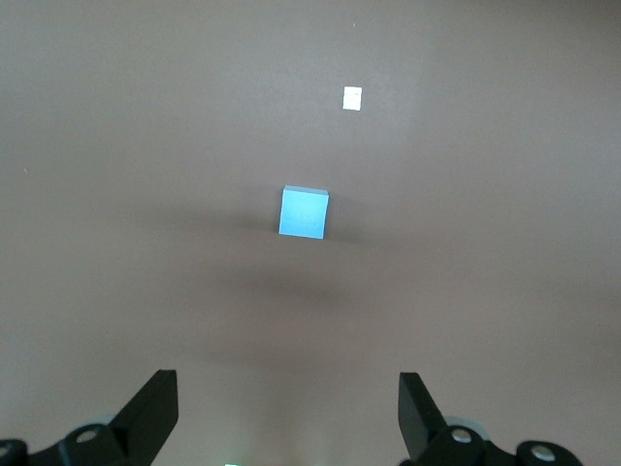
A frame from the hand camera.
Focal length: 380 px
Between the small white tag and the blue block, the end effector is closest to the blue block.
